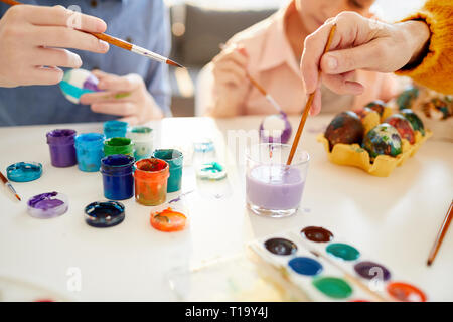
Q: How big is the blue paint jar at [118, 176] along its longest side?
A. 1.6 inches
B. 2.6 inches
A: A
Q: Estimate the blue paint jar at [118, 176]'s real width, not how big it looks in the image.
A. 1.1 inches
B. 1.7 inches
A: A
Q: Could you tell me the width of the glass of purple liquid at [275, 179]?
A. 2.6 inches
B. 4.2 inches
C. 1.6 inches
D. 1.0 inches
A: A
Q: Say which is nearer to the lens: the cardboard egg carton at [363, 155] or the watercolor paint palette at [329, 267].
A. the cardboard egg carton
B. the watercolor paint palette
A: B
